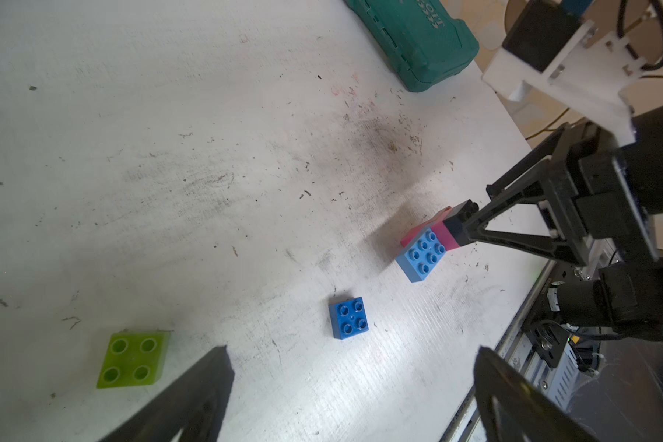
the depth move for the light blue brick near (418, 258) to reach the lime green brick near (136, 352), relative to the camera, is closer
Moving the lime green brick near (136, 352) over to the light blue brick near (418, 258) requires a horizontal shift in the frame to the right.
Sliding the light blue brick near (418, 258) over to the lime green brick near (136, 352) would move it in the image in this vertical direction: down.
